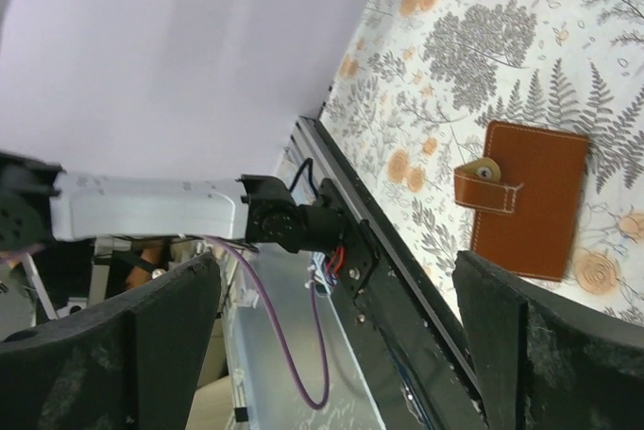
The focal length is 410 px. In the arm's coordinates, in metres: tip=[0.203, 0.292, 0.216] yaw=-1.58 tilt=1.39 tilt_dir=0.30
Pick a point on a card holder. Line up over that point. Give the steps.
Card holder: at (519, 184)
Going straight down, the gripper lands at: (638, 293)
Gap right in the picture ≈ -0.032 m
Gap up in the picture ≈ 0.074 m
Picture right, in the arm's axes = (cos(yaw), sin(yaw)) = (cos(-1.58), sin(-1.58)) = (-0.009, -1.000)
Picture up, in the arm's axes = (-sin(yaw), cos(yaw)) = (1.000, -0.009)
Move = gap right * picture right + gap up * picture up = -0.032 * (-0.009, -1.000) + 0.074 * (1.000, -0.009) = (0.074, 0.031) m
Goal = tip + move = (0.203, 0.292) + (0.074, 0.031) = (0.277, 0.323) m
Length of the move = sqrt(0.074^2 + 0.031^2) = 0.080 m
Lined up already (within 0.02 m)? 0.080 >= 0.02, so no
